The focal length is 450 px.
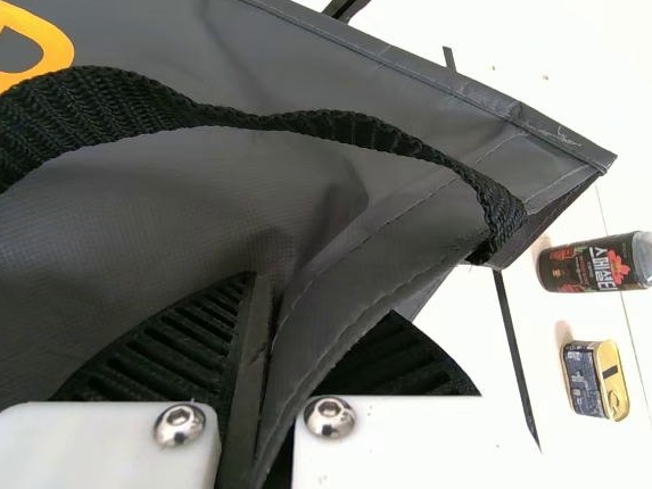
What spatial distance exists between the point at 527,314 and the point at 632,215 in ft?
0.917

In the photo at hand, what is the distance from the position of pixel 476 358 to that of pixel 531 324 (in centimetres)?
11.9

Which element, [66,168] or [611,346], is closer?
[66,168]

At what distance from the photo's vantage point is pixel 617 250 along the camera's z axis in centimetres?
51.9

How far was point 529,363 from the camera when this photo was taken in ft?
1.821

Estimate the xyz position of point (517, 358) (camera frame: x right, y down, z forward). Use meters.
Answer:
(0.231, 0.139, 0.543)

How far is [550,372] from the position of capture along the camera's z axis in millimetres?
576

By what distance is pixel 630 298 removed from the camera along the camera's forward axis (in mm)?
705

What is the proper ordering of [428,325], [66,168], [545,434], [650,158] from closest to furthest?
1. [66,168]
2. [428,325]
3. [545,434]
4. [650,158]

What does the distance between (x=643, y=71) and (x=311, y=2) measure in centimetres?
53.4

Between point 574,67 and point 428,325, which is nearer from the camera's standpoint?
point 428,325

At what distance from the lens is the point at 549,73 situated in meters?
0.701

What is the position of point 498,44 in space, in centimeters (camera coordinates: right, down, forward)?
(23.0, -26.6, 59.4)

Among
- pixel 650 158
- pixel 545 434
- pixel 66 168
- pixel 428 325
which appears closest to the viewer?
pixel 66 168

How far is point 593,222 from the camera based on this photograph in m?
0.702

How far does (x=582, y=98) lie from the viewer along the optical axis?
2.406 ft

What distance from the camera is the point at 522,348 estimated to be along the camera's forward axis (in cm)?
55.1

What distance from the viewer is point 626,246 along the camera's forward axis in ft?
1.687

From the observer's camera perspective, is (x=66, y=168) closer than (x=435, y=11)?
Yes

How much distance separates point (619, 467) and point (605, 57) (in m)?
0.609

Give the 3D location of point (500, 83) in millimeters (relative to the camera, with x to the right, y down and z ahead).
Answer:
(240, -223, 619)

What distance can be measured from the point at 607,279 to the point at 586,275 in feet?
0.075

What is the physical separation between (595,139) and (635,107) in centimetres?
6.8
